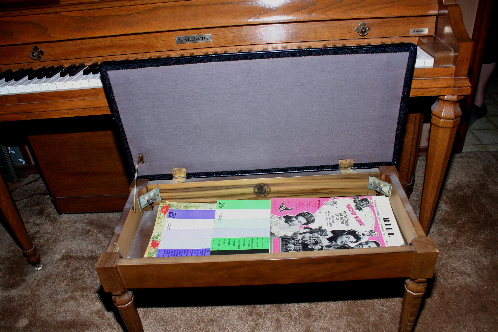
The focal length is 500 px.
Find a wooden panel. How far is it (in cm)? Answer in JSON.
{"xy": [267, 267], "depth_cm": 108.4}
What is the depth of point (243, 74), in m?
1.249
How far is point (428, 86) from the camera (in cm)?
131.8
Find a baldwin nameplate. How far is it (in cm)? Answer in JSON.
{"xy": [193, 39], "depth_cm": 145.0}
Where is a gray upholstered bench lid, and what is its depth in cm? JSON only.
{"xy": [263, 111], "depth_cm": 130.1}
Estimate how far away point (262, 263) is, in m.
1.077
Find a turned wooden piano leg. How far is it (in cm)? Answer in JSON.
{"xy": [438, 153], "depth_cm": 136.9}
